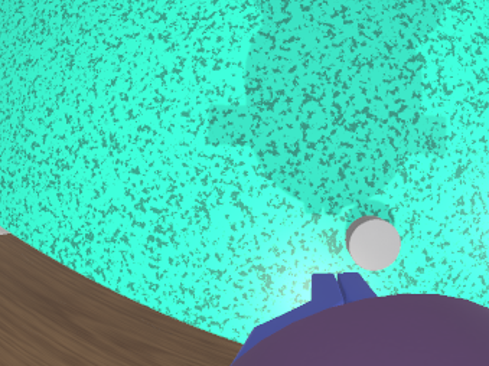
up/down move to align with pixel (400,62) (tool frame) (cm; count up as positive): 11
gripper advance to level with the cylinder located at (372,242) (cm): 6
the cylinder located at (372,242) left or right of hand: right
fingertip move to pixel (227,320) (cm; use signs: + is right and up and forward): [-6, -5, 9]
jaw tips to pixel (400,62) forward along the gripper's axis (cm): 9
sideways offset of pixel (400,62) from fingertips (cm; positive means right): 5
